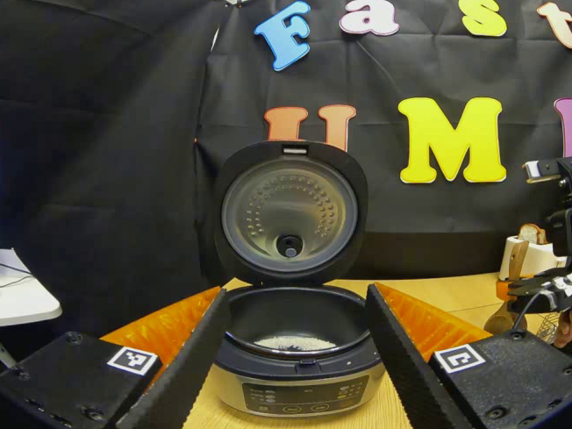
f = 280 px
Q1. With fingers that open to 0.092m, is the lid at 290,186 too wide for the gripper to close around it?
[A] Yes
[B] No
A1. A

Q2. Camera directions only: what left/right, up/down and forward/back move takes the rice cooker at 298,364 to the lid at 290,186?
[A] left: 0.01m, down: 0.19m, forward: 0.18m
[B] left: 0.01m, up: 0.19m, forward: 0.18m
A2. B

